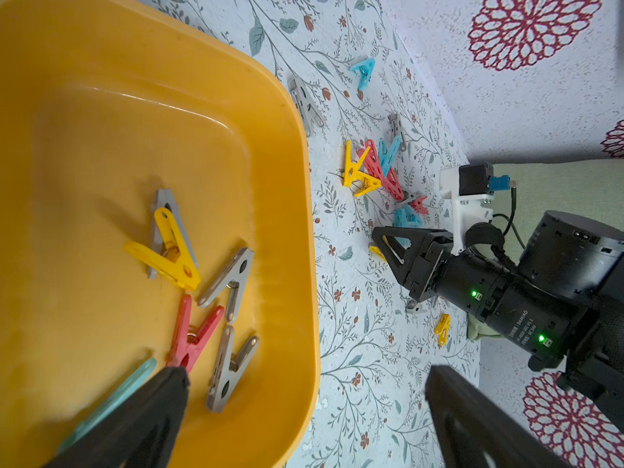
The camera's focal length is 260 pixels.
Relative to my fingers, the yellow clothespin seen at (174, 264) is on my left.
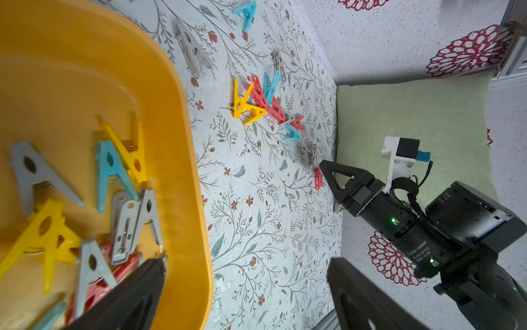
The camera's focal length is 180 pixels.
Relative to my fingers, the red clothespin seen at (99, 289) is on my left.
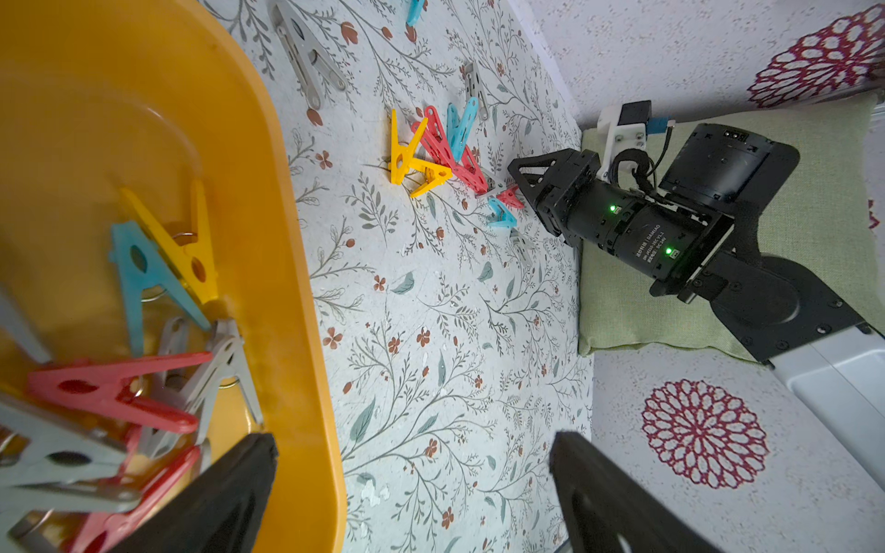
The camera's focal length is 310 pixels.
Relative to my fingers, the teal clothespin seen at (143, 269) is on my left.
